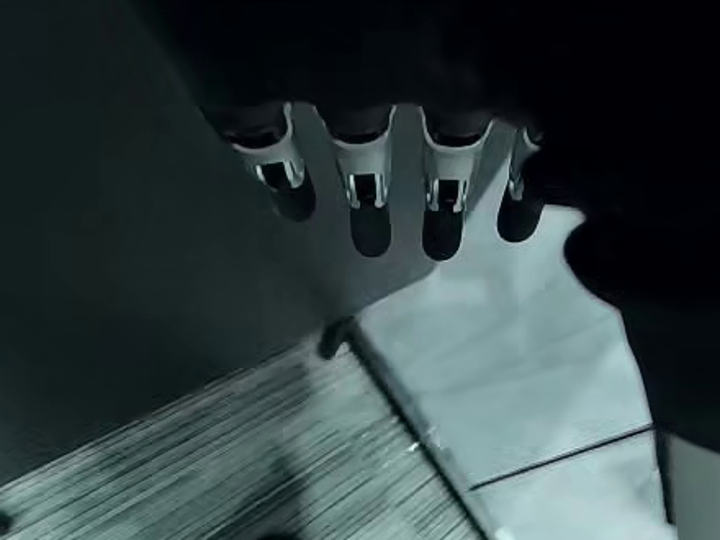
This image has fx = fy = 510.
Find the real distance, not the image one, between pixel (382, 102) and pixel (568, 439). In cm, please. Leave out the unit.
45.4
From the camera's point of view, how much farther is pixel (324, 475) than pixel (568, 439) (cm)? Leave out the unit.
16.2
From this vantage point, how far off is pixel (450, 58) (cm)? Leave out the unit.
7.5
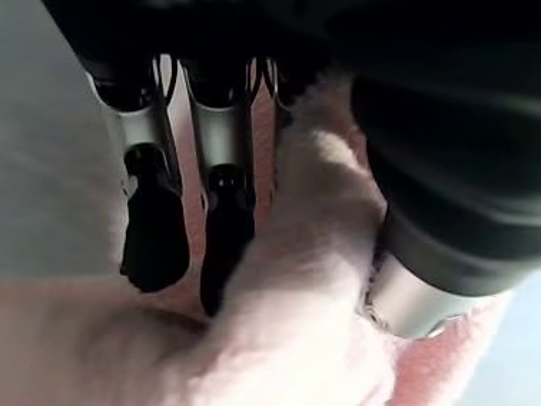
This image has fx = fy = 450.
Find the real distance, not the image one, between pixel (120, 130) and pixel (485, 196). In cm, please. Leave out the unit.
11.4
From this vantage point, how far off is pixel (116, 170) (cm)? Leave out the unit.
20.8
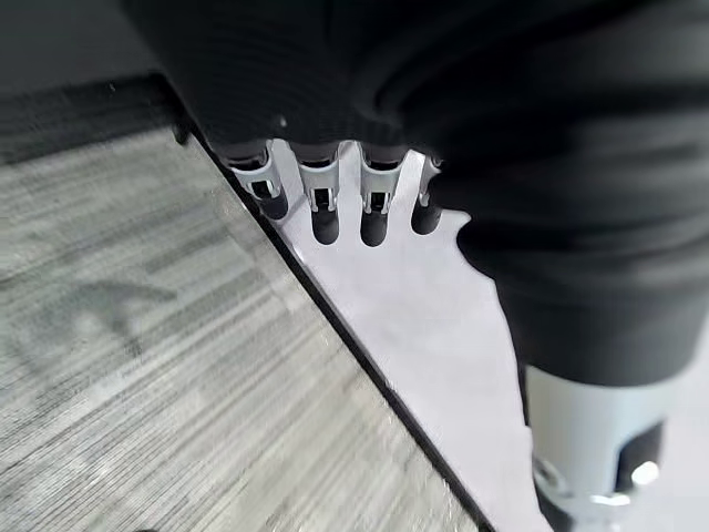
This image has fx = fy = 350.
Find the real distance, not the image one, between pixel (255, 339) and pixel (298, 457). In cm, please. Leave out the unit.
23.6
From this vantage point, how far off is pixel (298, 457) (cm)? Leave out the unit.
65.3
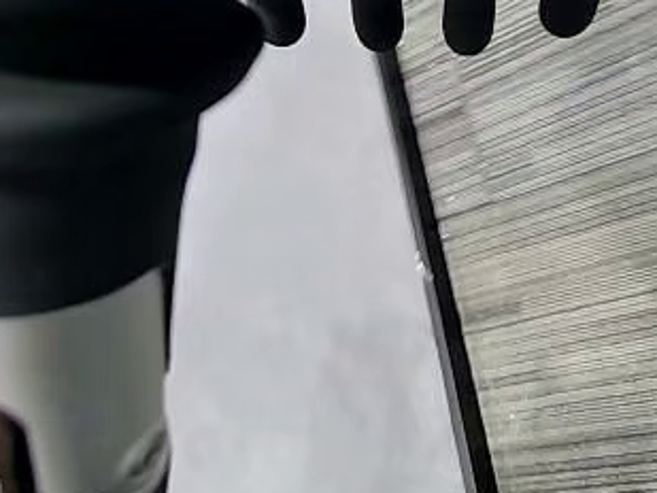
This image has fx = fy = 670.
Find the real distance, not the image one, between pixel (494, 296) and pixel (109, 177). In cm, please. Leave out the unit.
68.8
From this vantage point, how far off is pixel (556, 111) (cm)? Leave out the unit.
67.7
